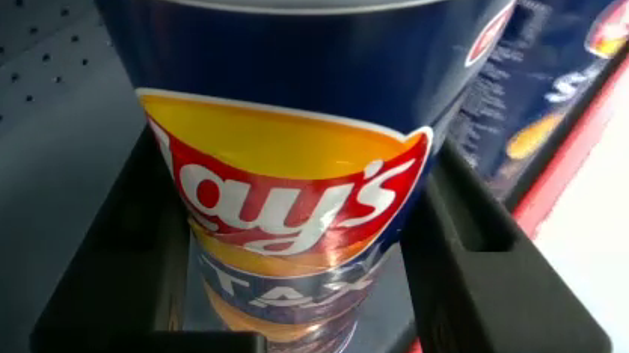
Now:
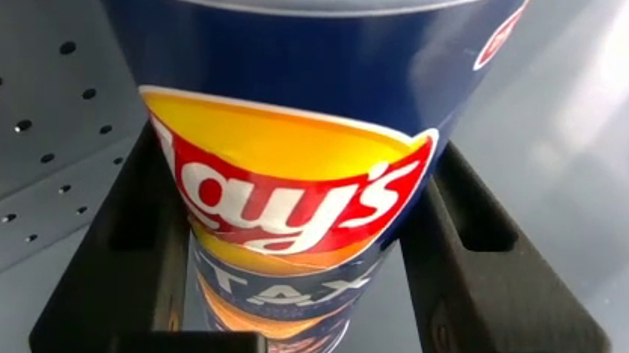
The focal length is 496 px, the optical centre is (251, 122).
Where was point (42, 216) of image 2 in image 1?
hidden
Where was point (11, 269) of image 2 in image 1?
[107, 74]
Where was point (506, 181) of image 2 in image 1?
out of view
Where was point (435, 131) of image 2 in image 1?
on the gripper
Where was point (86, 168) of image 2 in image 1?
out of view
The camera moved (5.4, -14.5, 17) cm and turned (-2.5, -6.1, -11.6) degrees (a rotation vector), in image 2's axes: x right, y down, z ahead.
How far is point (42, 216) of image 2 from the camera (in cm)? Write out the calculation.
Match in image 1: hidden, so can't triangulate
Depth ≈ 22.2 cm
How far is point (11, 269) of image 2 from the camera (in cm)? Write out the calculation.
Match in image 1: (107, 74)
Lens distortion: small
Without the rotation = (107, 74) rotated by (2.5, 6.1, 11.6) degrees = (176, 31)
Disparity in y = 31 - 269 = -238 px
Pixels from centre = 31 - 122 = -91 px
Depth = (focal length * move down - pixels from centre * move ahead) / disparity = (496 * (-14.5) - (-91) * 17) / (-238) = (-7192 - (-1547)) / (-238) = -5645 / (-238) = 23.7 cm
